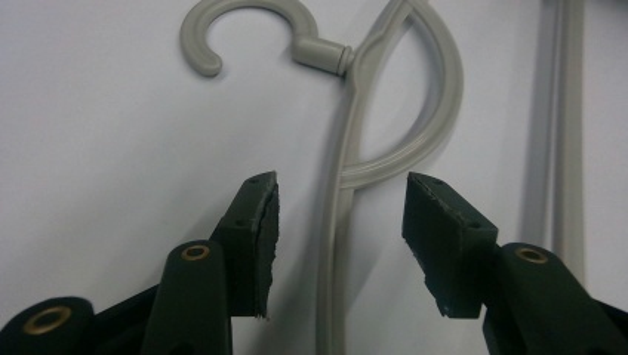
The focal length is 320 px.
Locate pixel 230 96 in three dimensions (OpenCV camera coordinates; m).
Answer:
(-0.037, -0.036, 0.145)

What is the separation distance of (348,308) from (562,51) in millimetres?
184

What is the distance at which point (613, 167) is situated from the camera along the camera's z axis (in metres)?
0.149

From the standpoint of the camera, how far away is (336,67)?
152mm

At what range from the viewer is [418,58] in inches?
6.56

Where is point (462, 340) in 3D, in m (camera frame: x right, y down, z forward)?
(0.046, 0.051, 0.098)

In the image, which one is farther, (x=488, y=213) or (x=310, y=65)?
(x=310, y=65)

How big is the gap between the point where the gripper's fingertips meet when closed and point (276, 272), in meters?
0.037

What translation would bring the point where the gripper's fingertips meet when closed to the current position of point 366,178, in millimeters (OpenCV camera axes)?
(9, -6, 4)

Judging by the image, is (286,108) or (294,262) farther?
(286,108)

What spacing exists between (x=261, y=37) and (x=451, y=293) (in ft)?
0.473

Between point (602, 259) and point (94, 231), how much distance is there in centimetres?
19.8

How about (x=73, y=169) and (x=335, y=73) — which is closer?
(x=73, y=169)

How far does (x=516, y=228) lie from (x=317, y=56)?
0.112m

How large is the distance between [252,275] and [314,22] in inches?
5.45

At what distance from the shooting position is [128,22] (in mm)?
158

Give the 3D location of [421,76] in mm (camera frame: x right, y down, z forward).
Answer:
(55, -51, 162)

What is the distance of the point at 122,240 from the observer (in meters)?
0.115

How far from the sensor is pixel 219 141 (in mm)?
136

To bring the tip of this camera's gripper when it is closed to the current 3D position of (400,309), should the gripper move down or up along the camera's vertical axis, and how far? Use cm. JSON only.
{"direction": "down", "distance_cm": 4.2}

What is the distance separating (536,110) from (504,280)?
135mm

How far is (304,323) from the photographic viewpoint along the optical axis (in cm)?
10.7

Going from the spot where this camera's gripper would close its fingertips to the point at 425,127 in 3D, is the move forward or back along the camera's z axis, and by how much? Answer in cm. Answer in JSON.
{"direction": "forward", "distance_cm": 2.0}

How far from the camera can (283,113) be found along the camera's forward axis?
0.474ft

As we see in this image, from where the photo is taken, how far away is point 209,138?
0.136 m
